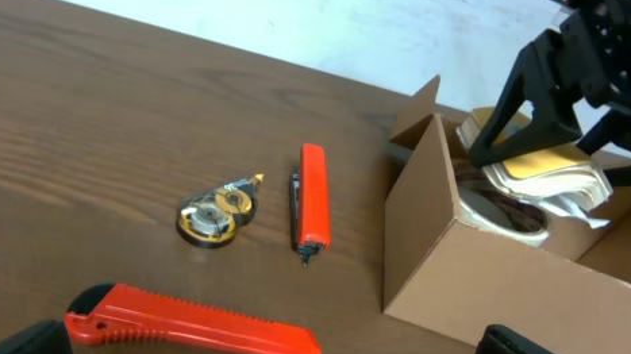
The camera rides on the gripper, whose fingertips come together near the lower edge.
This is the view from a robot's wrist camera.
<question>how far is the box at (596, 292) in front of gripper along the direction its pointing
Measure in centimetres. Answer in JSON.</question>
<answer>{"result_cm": 12.8}</answer>
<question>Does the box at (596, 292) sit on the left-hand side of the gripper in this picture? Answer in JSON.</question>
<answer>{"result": false}</answer>
